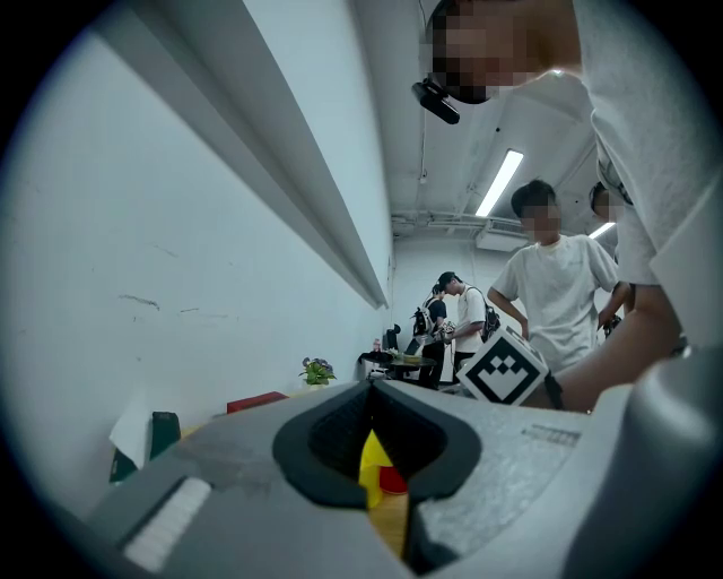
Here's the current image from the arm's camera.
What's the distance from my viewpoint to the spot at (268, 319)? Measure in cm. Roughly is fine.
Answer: 49cm
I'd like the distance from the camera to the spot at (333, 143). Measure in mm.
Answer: 476mm
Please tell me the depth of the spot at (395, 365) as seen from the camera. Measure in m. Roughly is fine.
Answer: 1.42m
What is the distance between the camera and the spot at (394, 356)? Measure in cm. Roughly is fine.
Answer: 171cm
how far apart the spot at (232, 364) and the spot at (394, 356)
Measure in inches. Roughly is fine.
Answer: 62in
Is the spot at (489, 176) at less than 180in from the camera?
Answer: yes
